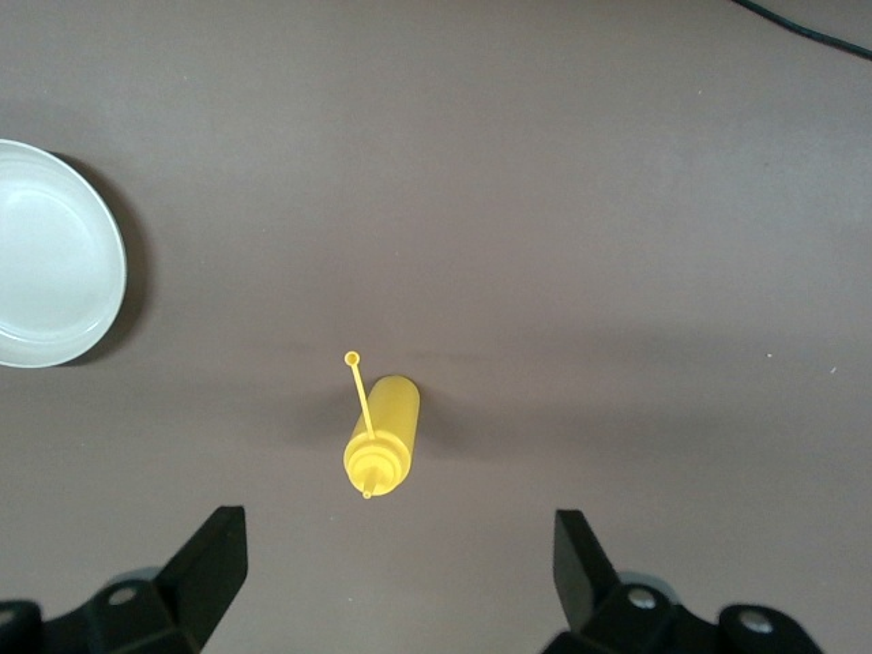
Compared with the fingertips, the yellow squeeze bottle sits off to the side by 2.8 cm to the left.
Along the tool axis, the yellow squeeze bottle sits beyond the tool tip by 19.5 cm.
